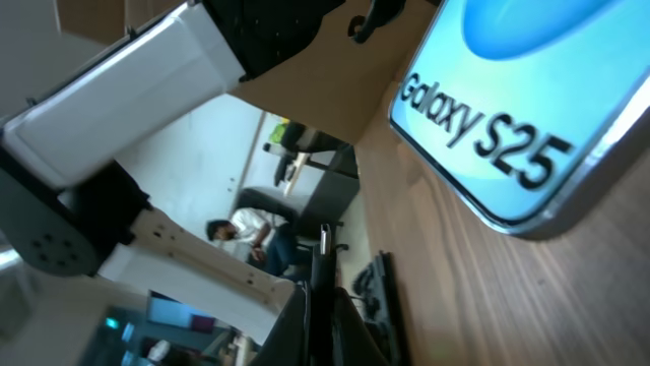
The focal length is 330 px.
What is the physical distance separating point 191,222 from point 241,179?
0.691 m

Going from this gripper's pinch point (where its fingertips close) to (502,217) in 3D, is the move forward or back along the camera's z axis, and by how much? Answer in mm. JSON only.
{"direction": "back", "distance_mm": 42}

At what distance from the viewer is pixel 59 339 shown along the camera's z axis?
3.168 meters

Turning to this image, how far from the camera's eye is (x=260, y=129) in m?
2.454

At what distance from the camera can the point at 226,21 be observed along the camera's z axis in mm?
193

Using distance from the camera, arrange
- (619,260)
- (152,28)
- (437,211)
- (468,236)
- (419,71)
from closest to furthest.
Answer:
(419,71)
(152,28)
(619,260)
(468,236)
(437,211)

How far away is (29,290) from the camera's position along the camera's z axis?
321.4 cm

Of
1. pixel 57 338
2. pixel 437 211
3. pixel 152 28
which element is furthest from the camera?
pixel 57 338

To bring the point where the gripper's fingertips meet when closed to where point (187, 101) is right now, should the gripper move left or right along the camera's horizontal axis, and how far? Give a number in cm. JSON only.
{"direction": "left", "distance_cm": 9.1}

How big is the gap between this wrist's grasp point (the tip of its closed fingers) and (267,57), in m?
0.163

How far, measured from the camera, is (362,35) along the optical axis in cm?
17.8

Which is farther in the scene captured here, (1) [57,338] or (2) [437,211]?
(1) [57,338]

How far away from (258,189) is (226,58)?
263.8 centimetres

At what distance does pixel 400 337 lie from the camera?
428 mm

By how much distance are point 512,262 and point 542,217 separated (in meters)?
0.305

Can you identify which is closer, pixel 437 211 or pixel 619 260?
pixel 619 260

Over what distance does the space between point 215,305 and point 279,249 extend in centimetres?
231.2

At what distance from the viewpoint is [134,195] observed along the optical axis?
321 mm

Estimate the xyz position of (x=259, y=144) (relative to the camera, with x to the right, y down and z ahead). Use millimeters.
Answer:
(-479, -286, 2535)

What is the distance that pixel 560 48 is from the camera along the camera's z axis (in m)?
0.053

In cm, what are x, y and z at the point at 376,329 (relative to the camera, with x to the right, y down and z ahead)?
(7.3, 19.9, 44.2)

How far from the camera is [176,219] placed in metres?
2.981

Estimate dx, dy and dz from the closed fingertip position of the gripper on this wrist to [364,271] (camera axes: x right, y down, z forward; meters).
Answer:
(0.068, 0.110, 0.436)

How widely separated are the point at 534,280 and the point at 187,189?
2842 mm

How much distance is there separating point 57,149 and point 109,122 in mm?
48

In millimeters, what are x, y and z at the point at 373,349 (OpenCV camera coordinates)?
(9, 31, 60)

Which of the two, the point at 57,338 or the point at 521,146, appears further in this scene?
the point at 57,338
